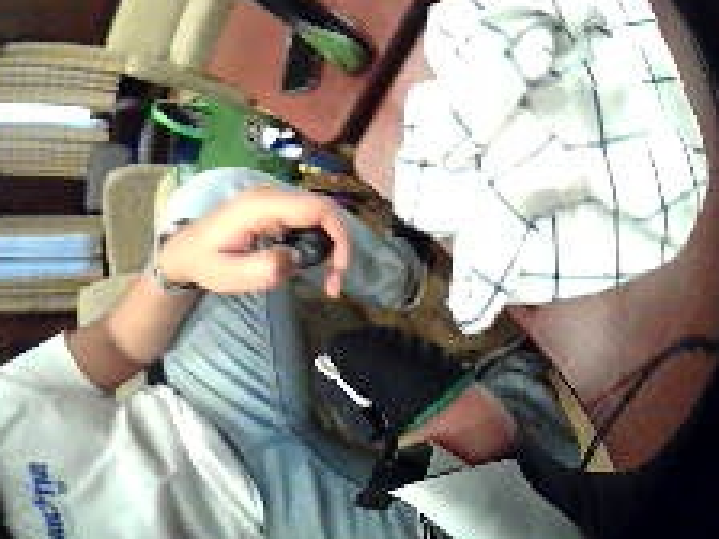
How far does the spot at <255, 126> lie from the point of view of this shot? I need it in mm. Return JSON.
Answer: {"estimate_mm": 598}
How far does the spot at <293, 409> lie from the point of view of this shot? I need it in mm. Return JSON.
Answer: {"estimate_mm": 360}
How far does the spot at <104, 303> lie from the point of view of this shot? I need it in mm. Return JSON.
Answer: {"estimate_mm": 713}
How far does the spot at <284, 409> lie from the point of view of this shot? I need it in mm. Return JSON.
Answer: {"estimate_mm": 345}
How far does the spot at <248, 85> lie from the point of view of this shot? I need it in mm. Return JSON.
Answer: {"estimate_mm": 376}
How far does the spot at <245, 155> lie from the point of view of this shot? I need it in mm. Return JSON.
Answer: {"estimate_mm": 616}
